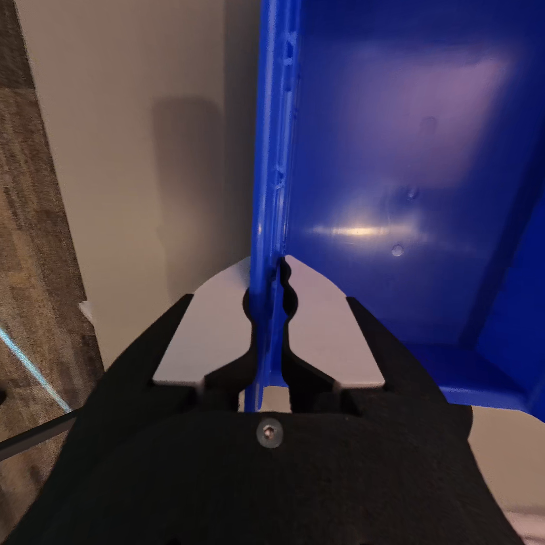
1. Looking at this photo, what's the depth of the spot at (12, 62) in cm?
approx. 78.0 centimeters
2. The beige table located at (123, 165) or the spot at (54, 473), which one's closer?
the spot at (54, 473)
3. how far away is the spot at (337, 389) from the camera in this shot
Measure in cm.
approx. 6.3 centimeters
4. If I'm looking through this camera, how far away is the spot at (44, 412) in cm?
approx. 131.0 centimeters
